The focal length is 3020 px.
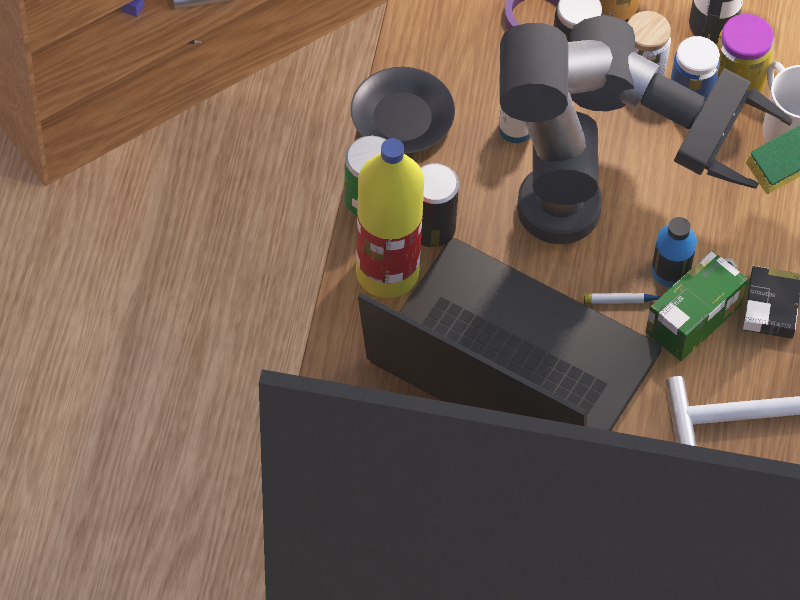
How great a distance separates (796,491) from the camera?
374.5cm

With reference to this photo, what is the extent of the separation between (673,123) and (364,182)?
0.57 metres

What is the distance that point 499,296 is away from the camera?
13.734ft

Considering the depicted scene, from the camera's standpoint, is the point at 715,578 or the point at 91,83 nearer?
the point at 715,578

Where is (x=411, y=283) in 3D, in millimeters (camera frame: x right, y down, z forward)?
(16, -23, 4189)

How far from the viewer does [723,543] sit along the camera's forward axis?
3.90 meters

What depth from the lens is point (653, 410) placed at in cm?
411.4

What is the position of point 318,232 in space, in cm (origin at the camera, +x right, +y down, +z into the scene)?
(-14.4, -12.0, 535.8)

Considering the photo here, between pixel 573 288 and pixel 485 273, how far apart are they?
125 millimetres

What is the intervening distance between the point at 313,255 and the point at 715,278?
1.33 metres

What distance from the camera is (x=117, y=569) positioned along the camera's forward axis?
5013 millimetres

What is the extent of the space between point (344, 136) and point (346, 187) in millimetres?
1247

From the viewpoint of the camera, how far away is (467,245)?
13.868ft

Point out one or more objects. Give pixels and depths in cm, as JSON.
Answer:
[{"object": "bottle", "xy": [389, 222], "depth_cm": 402.4}]

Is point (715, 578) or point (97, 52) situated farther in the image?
point (97, 52)

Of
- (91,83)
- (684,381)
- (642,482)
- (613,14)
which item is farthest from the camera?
(91,83)

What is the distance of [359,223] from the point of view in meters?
4.08

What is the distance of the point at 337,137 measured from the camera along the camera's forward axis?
546.2cm
